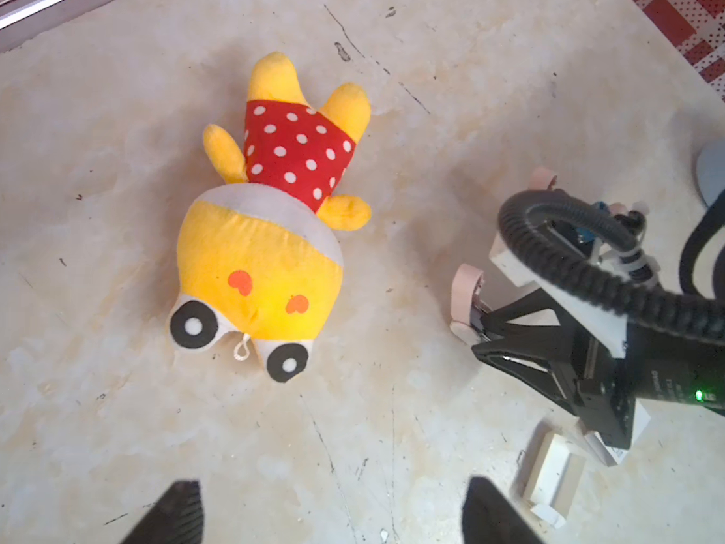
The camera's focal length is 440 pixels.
Let me know the depth of pixel (389, 397).
(A) 17 cm
(B) 75 cm
(C) 36 cm
(C) 36 cm

Identify the one closer to the camera: pixel (324, 333) or pixel (674, 107).
(A) pixel (324, 333)
(B) pixel (674, 107)
(A) pixel (324, 333)

Looking at this photo, is pixel (625, 38) farther from the camera than pixel (69, 227)?
(A) Yes
(B) No
(A) Yes

What is the depth value of pixel (241, 17)?
(A) 24 cm
(B) 40 cm
(B) 40 cm

Pixel (123, 418) — depth?
(A) 20 cm
(B) 14 cm
(C) 30 cm
(C) 30 cm

I'm wondering how far pixel (674, 107) is from pixel (123, 418).
(A) 34 cm
(B) 64 cm
(B) 64 cm

